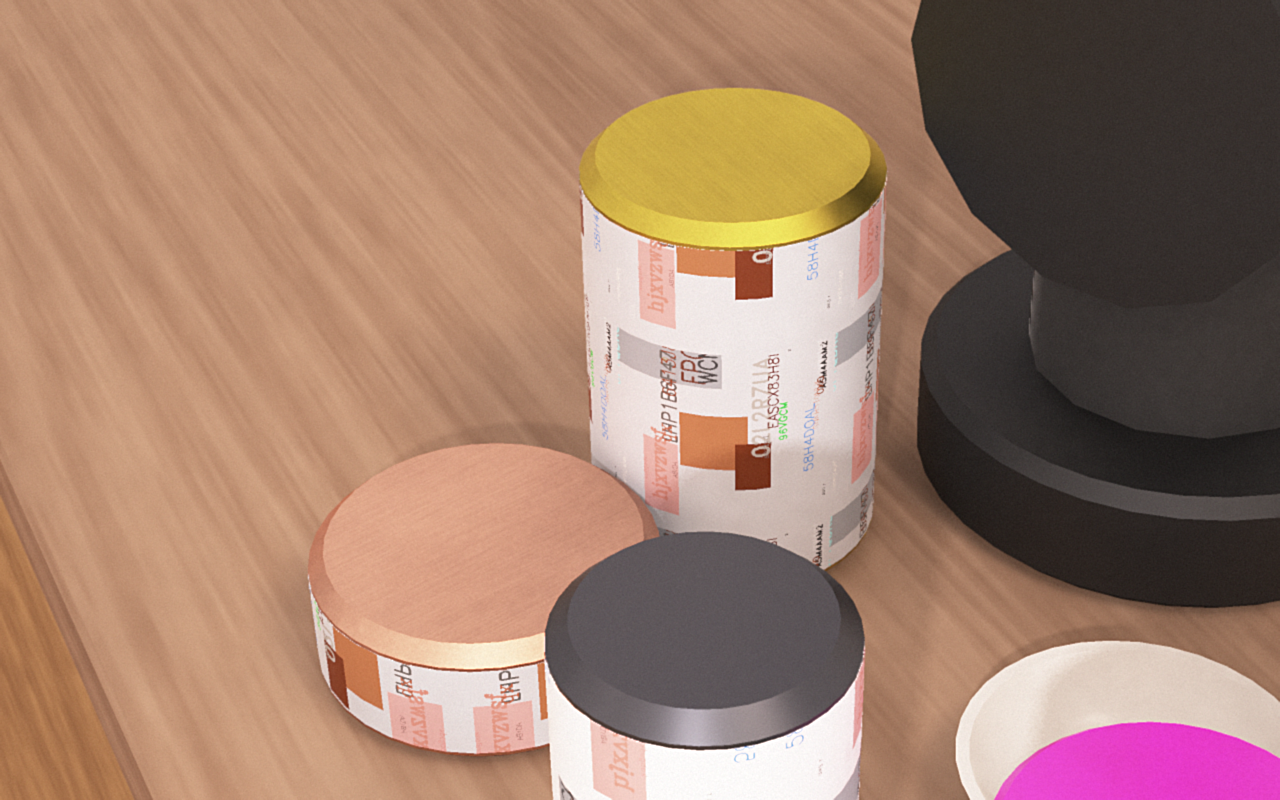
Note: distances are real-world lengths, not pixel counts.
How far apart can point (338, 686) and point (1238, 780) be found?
23.7 centimetres

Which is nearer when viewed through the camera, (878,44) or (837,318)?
(837,318)

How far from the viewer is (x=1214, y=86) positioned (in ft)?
1.67

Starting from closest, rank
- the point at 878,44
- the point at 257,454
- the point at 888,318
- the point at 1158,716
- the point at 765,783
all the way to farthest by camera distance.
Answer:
the point at 765,783 < the point at 1158,716 < the point at 257,454 < the point at 888,318 < the point at 878,44

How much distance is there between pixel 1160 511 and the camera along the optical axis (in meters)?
0.57

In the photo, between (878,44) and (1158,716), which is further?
(878,44)

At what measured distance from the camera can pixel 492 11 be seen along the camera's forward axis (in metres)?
0.88

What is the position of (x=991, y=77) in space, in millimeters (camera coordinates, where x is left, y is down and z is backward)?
(-82, -76, -549)

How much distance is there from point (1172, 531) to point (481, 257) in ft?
0.83

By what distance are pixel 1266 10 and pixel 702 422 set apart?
16.2 cm

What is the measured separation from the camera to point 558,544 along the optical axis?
56.1cm

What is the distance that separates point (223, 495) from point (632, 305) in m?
0.15

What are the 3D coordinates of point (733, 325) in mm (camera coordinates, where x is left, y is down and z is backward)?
(-22, -17, -546)

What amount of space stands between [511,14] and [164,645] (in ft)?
1.19

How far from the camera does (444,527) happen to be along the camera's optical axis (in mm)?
567

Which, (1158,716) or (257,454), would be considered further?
(257,454)

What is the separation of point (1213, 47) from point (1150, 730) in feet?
0.56

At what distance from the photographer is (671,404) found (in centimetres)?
56.3

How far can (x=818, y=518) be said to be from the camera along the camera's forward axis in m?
0.59

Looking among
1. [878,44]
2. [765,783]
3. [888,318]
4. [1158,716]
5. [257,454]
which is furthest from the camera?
[878,44]

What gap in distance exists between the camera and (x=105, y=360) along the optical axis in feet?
2.27

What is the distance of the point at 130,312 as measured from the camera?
71.4 cm

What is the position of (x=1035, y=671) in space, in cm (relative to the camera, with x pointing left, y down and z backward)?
(-9.2, 6.3, -54.4)
